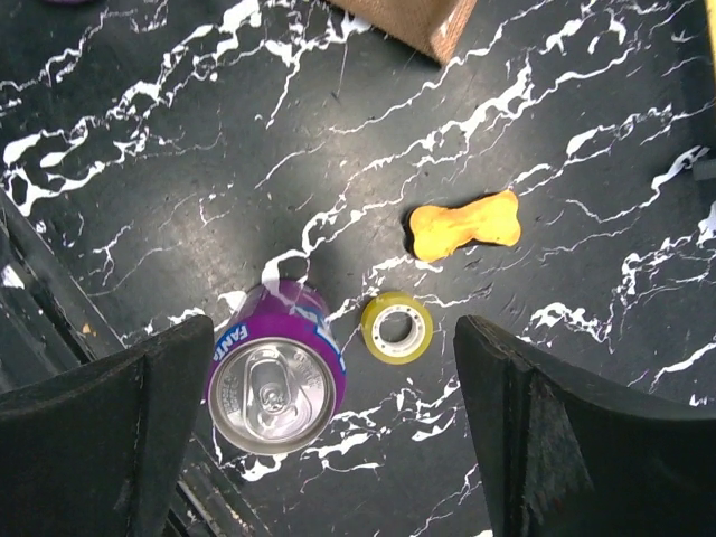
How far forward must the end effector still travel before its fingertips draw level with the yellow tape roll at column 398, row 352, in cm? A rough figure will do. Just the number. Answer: 6
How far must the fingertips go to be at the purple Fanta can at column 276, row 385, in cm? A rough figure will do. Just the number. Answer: 6
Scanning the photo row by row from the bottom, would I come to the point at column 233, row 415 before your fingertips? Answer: yes
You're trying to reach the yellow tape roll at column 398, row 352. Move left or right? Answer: right
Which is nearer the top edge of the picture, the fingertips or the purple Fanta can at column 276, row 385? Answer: the fingertips
